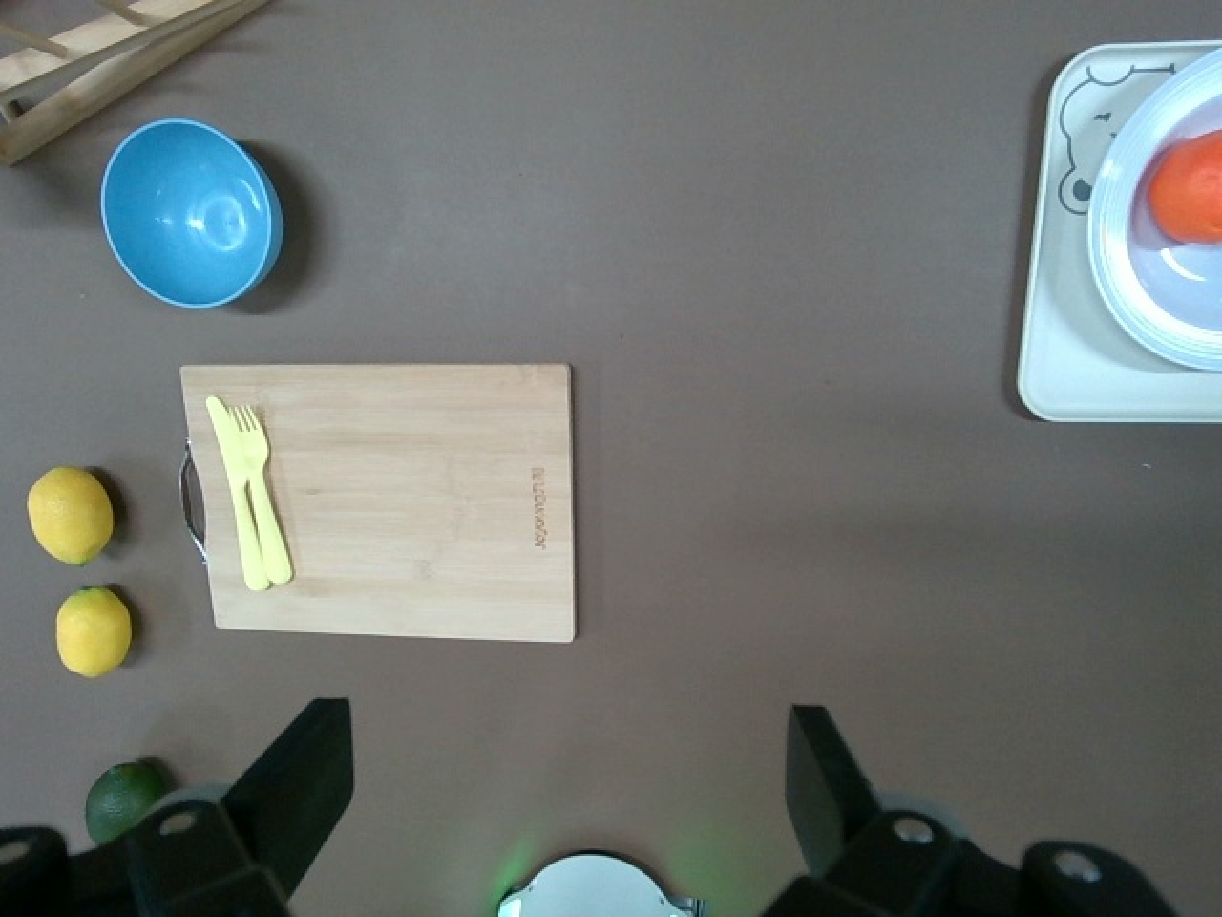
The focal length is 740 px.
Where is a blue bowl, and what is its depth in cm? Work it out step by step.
Location: (193, 220)
Opposite edges: (128, 274), (247, 155)
Size in pixels = √((247 - 128)² + (274 - 155)²) = 168 px
True size ≈ 12.9 cm
Depth = focal length · true size / size in pixels = 740 · 12.9 / 168 = 56.8 cm
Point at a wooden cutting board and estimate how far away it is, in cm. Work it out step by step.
Location: (422, 478)
Opposite edges: (203, 503), (571, 503)
Size in pixels = 571 - 203 = 368 px
True size ≈ 32.4 cm
Depth = focal length · true size / size in pixels = 740 · 32.4 / 368 = 65.2 cm
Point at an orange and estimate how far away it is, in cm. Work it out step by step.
Location: (1186, 186)
Opposite edges: (1184, 142), (1184, 241)
Size in pixels = 241 - 142 = 99 px
True size ≈ 6.6 cm
Depth = focal length · true size / size in pixels = 740 · 6.6 / 99 = 49.3 cm
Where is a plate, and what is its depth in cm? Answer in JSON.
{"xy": [1159, 285], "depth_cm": 55.1}
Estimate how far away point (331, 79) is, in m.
0.568
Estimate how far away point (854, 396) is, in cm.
58.9
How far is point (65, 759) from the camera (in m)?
0.728
